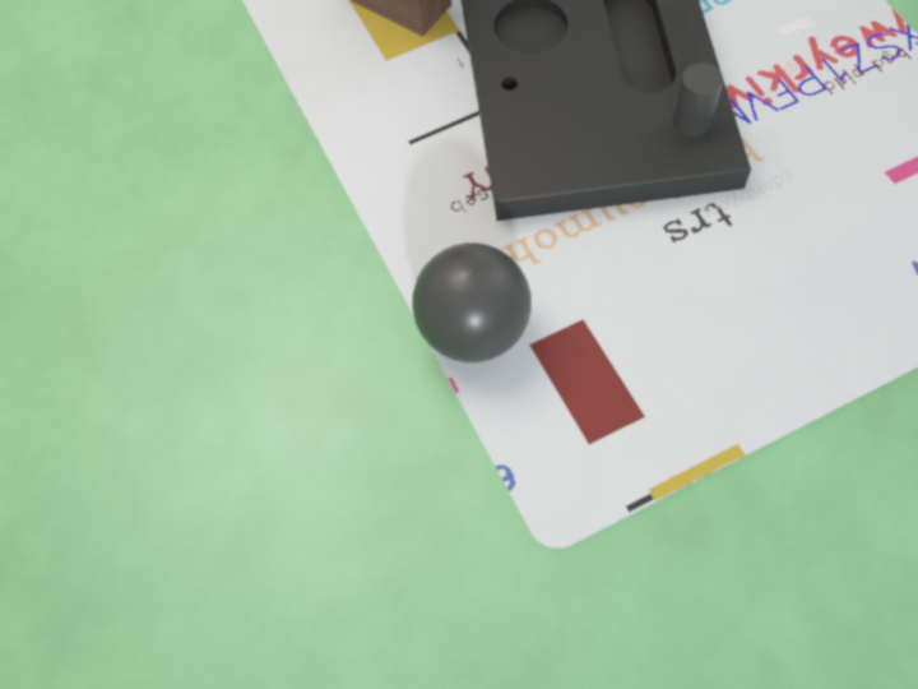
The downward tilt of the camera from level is 64 degrees.
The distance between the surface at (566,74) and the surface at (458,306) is 6.9 inches.
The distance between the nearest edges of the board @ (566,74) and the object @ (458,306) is 1.5 inches.
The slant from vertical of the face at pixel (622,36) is 90 degrees.
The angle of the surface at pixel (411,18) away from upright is 0 degrees.
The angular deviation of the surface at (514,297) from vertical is 39 degrees.
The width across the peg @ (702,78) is 0.8 inches.
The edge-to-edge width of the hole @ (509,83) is 0.4 inches.
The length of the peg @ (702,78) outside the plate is 1.3 inches.
